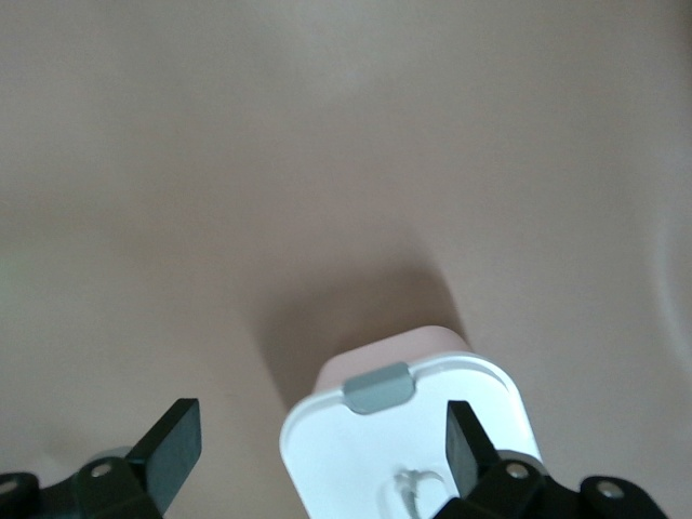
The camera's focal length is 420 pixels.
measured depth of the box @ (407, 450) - 0.404 m.
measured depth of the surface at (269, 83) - 0.465 m.
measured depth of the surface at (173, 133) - 0.482 m.
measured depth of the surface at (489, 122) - 0.468 m.
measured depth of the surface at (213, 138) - 0.482 m.
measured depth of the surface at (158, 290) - 0.531 m.
